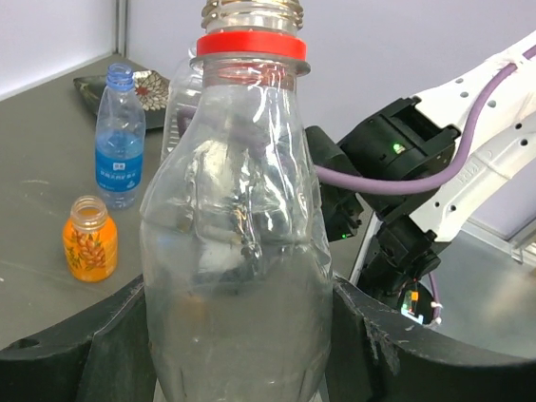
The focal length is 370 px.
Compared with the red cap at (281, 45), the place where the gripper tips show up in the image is lower.
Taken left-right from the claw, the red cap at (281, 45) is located 0.9 centimeters to the right.
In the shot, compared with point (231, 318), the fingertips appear higher.
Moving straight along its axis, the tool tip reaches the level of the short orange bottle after 18.9 centimeters.
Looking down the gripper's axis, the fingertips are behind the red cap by 0.8 centimeters.
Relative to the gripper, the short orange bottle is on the left.
